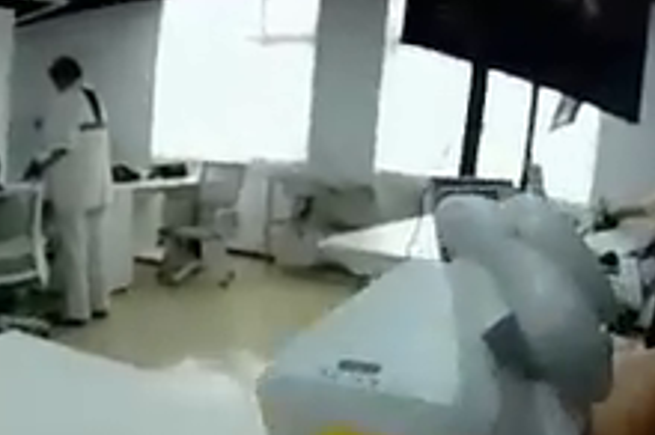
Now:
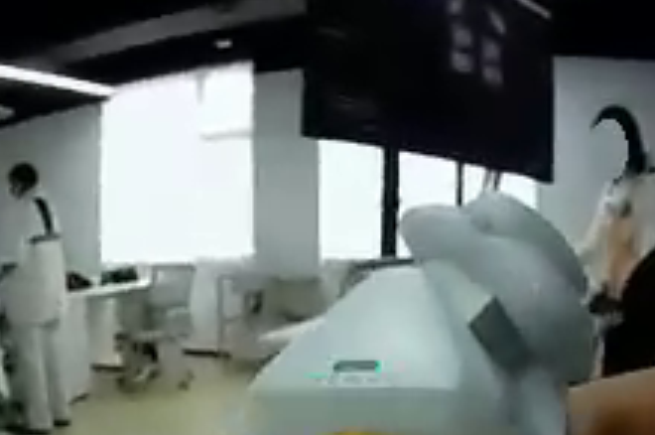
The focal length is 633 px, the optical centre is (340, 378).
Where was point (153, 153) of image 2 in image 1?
[211, 52]
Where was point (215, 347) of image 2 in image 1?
[260, 248]
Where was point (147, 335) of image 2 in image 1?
[192, 231]
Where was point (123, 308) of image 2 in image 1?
[170, 203]
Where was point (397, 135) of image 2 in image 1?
[487, 53]
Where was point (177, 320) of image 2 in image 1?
[224, 219]
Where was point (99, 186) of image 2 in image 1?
[154, 80]
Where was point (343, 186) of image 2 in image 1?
[407, 101]
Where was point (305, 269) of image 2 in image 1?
[358, 179]
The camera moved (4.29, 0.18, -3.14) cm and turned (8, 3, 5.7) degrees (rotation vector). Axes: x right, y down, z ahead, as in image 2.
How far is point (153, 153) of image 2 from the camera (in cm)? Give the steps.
In image 1: (211, 52)
Lens distortion: too large to triangulate
Depth ~ 541.2 cm
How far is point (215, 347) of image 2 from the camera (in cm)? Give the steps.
In image 1: (260, 248)
Lens distortion: small
Without the rotation = (260, 248) rotated by (-8, -3, -5.7) degrees = (220, 347)
Parallax in x = 220 - 215 = 5 px, too small to triangulate
Depth ~ 521.0 cm
